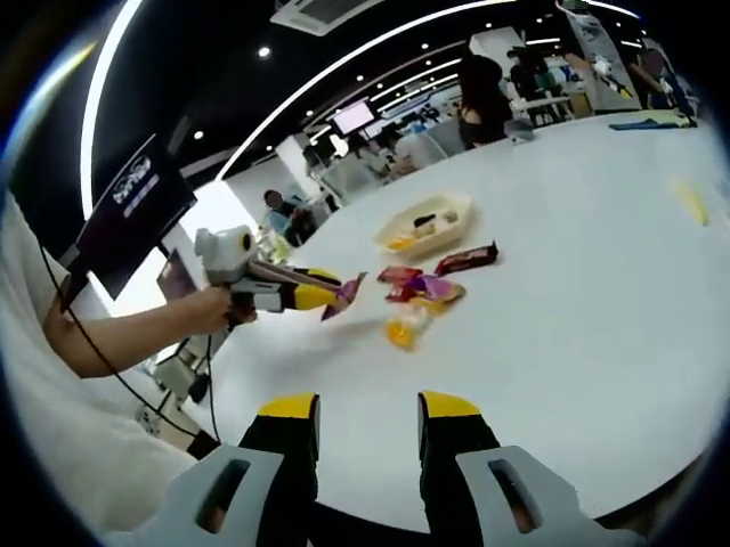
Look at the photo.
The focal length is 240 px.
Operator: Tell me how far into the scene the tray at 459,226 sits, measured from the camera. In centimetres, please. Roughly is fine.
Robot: About 35 centimetres.
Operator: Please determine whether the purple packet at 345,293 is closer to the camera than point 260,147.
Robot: Yes.
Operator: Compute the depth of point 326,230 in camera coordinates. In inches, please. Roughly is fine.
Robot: About 40 inches.
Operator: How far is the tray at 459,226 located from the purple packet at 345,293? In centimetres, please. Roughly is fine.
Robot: About 21 centimetres.
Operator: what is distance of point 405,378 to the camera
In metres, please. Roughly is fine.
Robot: About 0.23 metres.
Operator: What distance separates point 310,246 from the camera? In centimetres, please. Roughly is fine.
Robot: About 93 centimetres.
